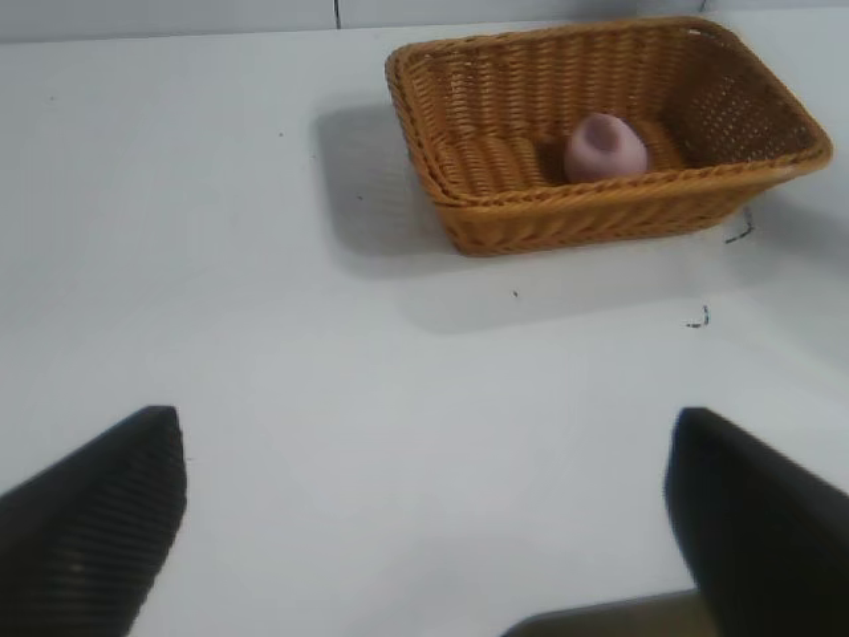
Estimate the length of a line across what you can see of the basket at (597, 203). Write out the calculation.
Actual span ≈ 26.0 cm
Edge pixels: (409, 155), (804, 108)
Span in the image = √((804 − 409)² + (155 − 108)²) = 398 px
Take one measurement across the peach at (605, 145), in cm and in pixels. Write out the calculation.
Actual span ≈ 5.1 cm
Edge pixels: (567, 150), (642, 141)
Span in the image = √((642 − 567)² + (150 − 141)²) = 76 px
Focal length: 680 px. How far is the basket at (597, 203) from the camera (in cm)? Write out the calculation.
Depth = focal length × actual span / span in the image = 680 × 26.0 / 398 = 44.4 cm
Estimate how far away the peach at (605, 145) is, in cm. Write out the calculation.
Depth = focal length × actual span / span in the image = 680 × 5.1 / 76 = 45.6 cm
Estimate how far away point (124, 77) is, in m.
0.578
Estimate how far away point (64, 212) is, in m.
0.480
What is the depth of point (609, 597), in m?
0.335
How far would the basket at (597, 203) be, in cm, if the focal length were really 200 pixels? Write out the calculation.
Depth = focal length × actual span / span in the image = 200 × 26.0 / 398 = 13.1 cm
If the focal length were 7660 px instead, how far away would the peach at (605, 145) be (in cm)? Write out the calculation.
Depth = focal length × actual span / span in the image = 7660 × 5.1 / 76 = 514.0 cm
